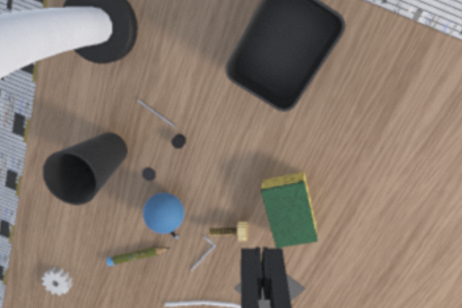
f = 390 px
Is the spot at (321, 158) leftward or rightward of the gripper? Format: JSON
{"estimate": "right"}
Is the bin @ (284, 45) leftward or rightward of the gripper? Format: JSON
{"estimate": "right"}
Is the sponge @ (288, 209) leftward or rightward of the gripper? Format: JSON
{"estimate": "right"}
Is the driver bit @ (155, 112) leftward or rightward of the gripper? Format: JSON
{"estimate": "left"}
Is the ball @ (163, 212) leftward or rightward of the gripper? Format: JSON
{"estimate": "left"}
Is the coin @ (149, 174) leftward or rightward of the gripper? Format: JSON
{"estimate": "left"}
